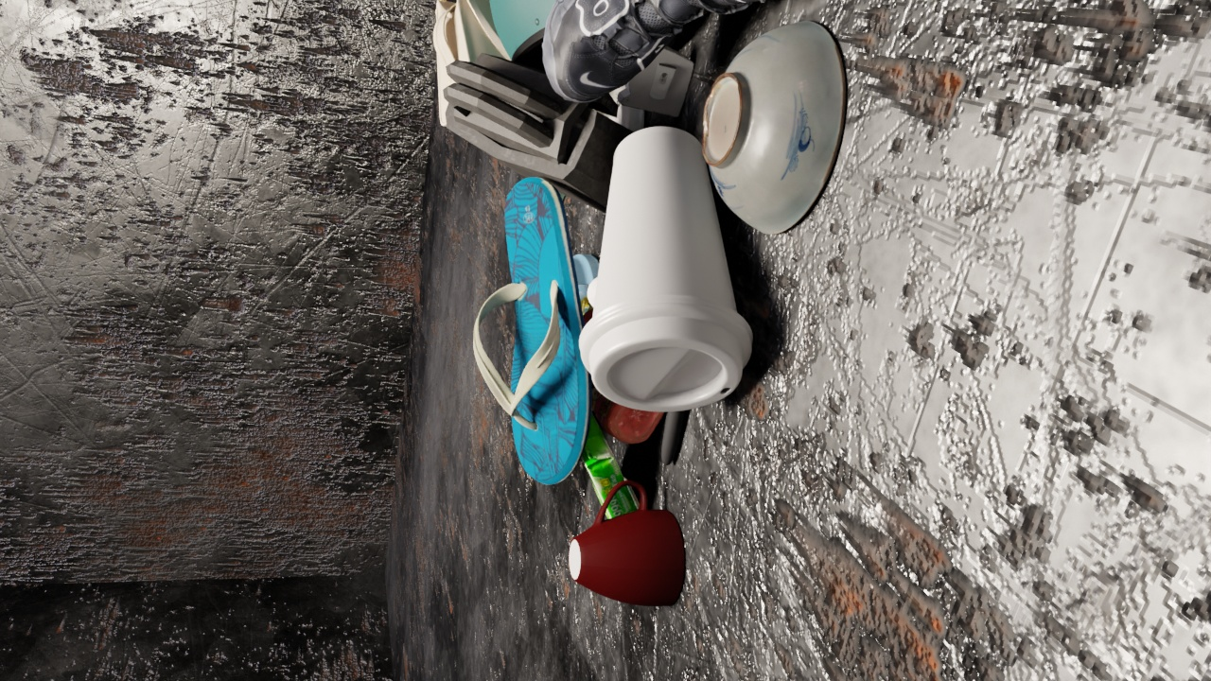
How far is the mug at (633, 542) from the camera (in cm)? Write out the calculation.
Opposite edges: (626, 479), (626, 603)
Physical size across the view ≈ 11.4 cm
Apparent size = 603 - 479 = 124 px
Focal length ≈ 870 px
Depth = focal length × physical size / apparent size = 870 × 11.4 / 124 = 80.0 cm
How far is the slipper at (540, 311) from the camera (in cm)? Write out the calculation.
Opposite edges: (515, 184), (550, 485)
Physical size across the view ≈ 28.3 cm
Apparent size = √((550 - 515)² + (485 - 184)²) = 303 px
Depth = focal length × physical size / apparent size = 870 × 28.3 / 303 = 81.3 cm
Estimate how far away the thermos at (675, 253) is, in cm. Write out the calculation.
Opposite edges: (629, 134), (701, 407)
Physical size across the view ≈ 23.0 cm
Apparent size = √((701 - 629)² + (407 - 134)²) = 282 px
Depth = focal length × physical size / apparent size = 870 × 23.0 / 282 = 71.0 cm
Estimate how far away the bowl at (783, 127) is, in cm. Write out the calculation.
Opposite edges: (794, 22), (764, 234)
Physical size across the view ≈ 15.4 cm
Apparent size = √((794 - 764)² + (234 - 22)²) = 214 px
Depth = focal length × physical size / apparent size = 870 × 15.4 / 214 = 62.6 cm
